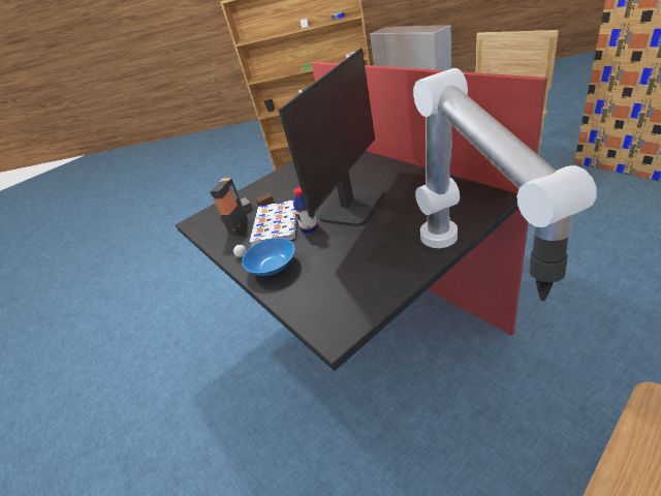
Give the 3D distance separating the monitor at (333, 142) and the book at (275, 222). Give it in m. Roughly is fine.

about 0.3 m

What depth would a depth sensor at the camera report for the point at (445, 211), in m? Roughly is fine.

about 1.1 m

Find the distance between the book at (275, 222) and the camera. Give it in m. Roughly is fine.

about 1.3 m

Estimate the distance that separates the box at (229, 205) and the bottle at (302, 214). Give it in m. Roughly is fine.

about 0.3 m

